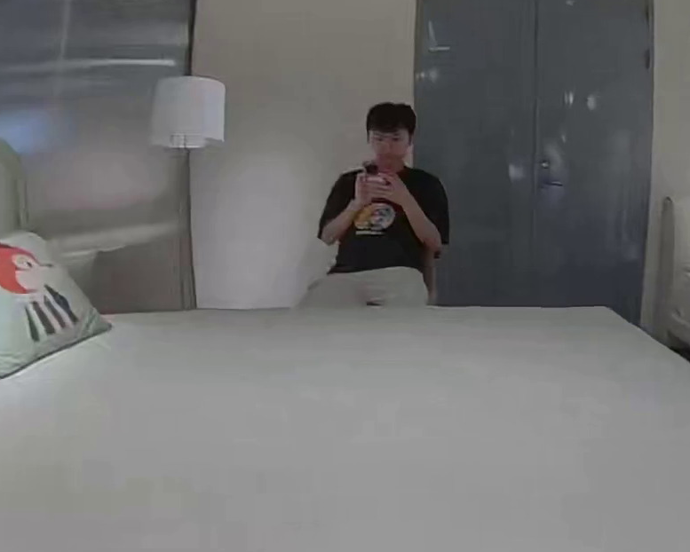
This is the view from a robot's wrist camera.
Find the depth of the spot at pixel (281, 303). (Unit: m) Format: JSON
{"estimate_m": 3.14}
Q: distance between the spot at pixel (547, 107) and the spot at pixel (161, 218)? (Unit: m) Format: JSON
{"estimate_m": 2.30}
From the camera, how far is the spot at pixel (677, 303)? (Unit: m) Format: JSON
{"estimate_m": 2.52}
